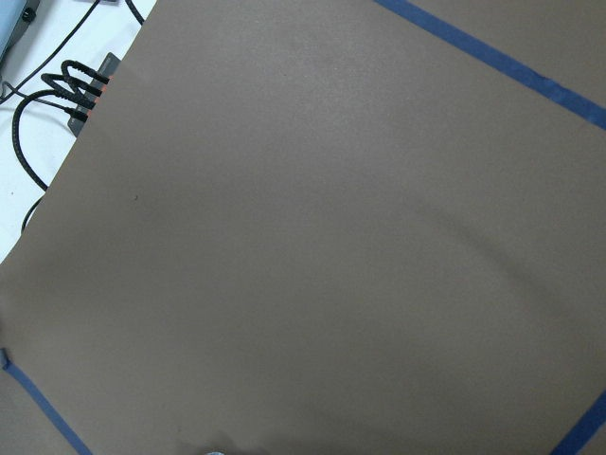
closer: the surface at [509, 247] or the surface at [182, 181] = surface at [509, 247]
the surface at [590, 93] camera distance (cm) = 24.5
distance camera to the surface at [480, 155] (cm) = 26.2
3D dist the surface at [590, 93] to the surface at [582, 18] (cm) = 4.4
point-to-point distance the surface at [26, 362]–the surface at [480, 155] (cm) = 38.7
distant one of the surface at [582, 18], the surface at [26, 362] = surface at [26, 362]
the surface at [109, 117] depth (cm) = 35.3
